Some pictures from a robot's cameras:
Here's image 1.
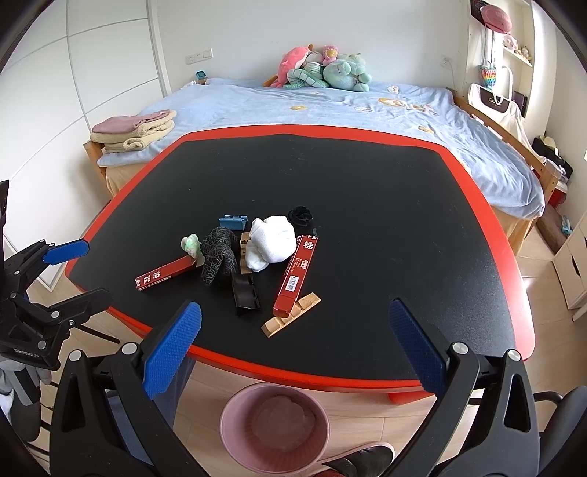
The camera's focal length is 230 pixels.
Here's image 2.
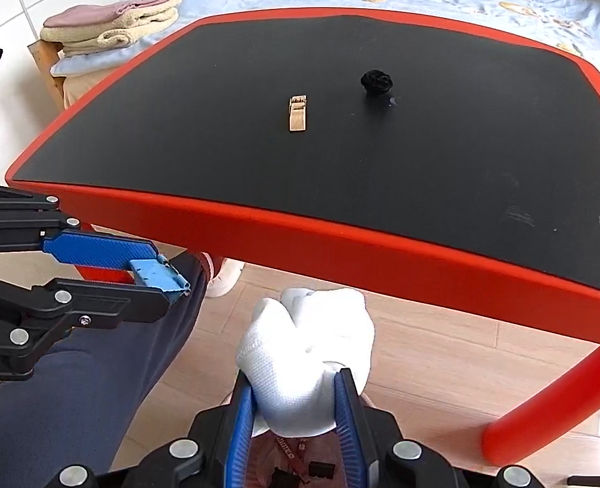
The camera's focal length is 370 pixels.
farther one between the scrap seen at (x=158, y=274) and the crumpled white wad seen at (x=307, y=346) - The scrap
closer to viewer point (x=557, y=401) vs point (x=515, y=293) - Point (x=515, y=293)
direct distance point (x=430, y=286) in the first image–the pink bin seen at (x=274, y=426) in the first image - 52.7 cm
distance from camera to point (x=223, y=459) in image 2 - 6.9 cm
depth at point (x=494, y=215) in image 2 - 20.0 cm
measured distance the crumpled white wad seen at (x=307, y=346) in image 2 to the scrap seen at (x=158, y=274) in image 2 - 8.6 cm
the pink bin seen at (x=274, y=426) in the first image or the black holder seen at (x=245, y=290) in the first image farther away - The pink bin
